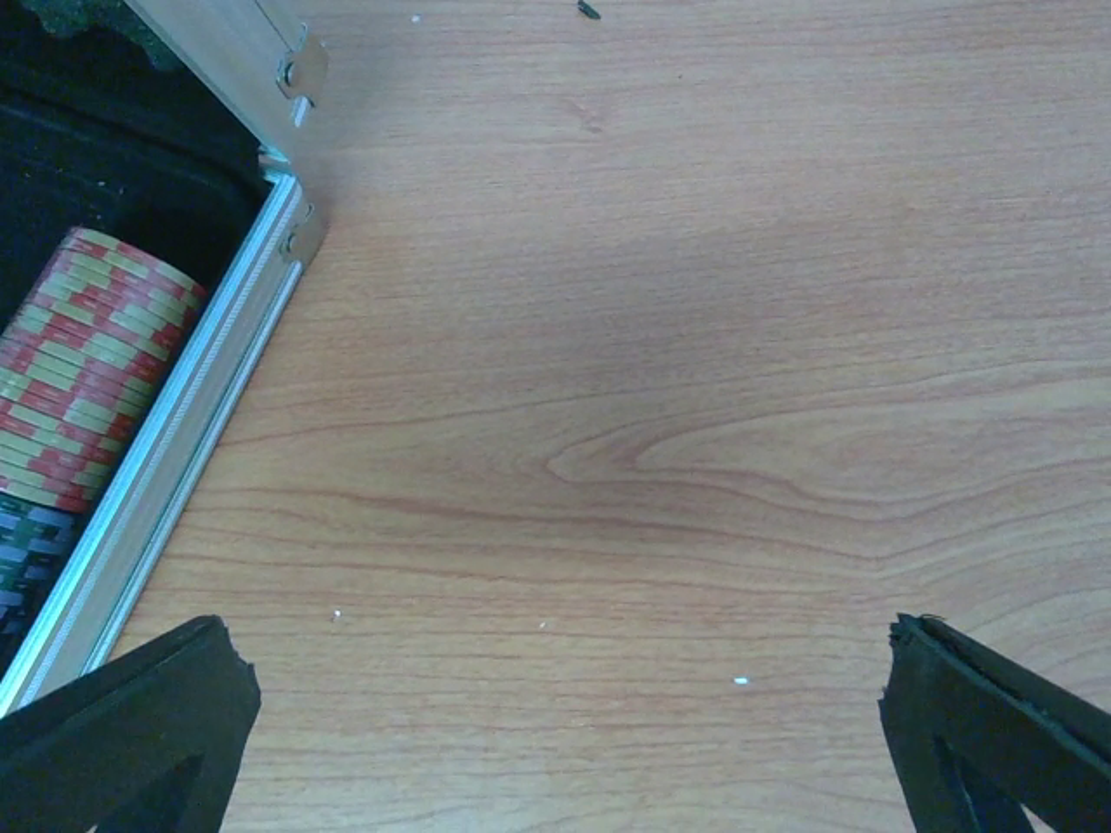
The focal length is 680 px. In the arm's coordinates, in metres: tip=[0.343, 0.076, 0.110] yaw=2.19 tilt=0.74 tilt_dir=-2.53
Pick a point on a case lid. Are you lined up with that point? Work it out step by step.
Case lid: pixel (256, 56)
Where the gripper would land if lowered straight down: (563, 636)
Error right in the image ≈ -0.075 m
Error up in the image ≈ 0.133 m
Image right, in the arm's axes = (cos(yaw), sin(yaw)) = (cos(2.19), sin(2.19)) = (-0.580, 0.814)
Image up, in the arm's axes = (-sin(yaw), cos(yaw)) = (-0.814, -0.580)
Move = error right * image right + error up * image up = -0.075 * (-0.580, 0.814) + 0.133 * (-0.814, -0.580) = (-0.065, -0.138) m
Goal = tip + move = (0.343, 0.076) + (-0.065, -0.138) = (0.278, -0.062) m
Distance to move = sqrt((-0.065)^2 + (-0.138)^2) = 0.153 m
Lined up (within 0.02 m)? 0.153 >= 0.02, so no
